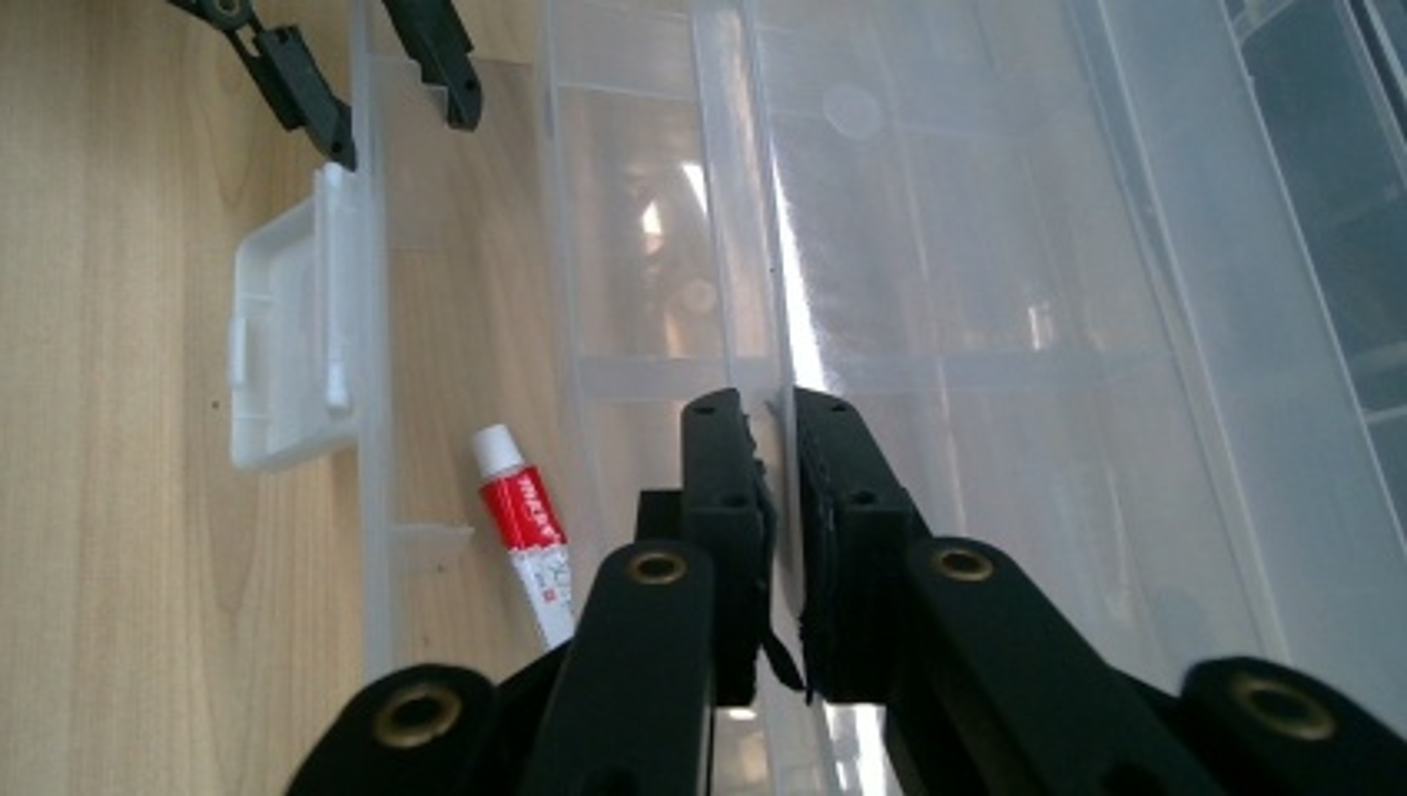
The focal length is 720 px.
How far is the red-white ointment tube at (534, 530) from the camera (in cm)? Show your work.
Real span ≈ 1.8 cm
Edges: (506, 543), (558, 521)
Span in the image = √((558 - 506)² + (543 - 521)²) = 56 px
Depth = focal length · real span / span in the image = 720 · 1.8 / 56 = 23.1 cm
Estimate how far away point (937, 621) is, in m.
0.06
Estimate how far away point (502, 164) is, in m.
0.30
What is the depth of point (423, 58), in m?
0.20
